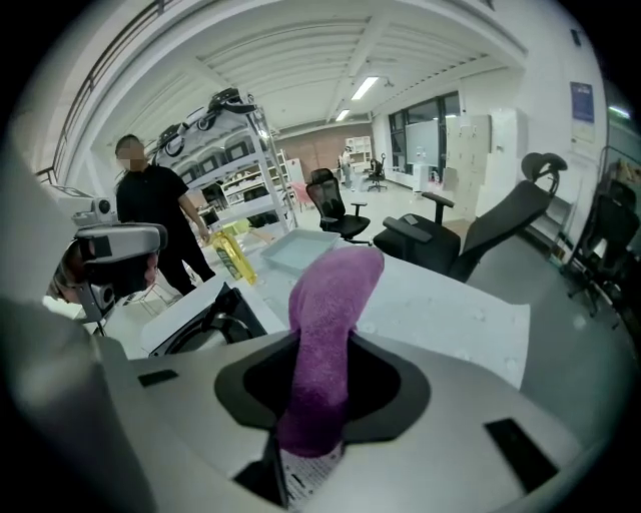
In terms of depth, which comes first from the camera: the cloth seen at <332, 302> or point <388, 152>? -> cloth seen at <332, 302>
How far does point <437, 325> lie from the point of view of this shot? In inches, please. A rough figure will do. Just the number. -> 7
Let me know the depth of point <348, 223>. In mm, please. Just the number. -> 1907
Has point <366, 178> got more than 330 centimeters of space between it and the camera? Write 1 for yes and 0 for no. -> 1
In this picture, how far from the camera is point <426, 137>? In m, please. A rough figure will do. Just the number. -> 2.89
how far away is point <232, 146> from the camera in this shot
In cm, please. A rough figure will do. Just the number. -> 102
